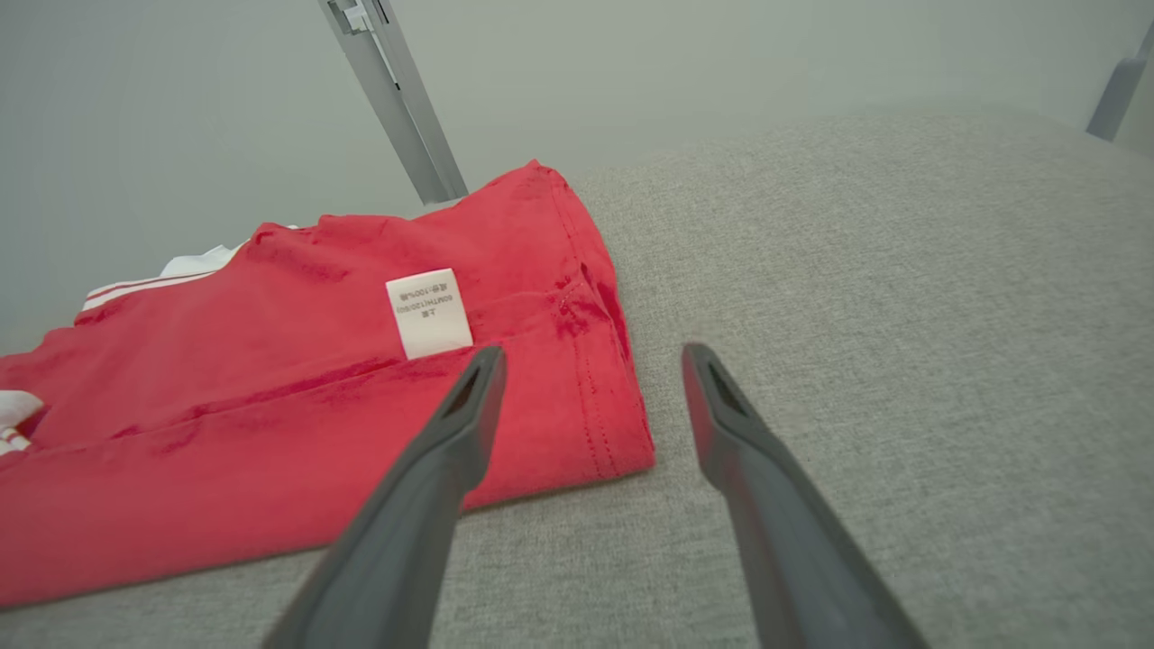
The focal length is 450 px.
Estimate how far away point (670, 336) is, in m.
0.18
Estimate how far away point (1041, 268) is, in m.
0.17
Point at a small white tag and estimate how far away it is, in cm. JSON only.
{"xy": [422, 294], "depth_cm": 17.6}
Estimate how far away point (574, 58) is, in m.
0.54
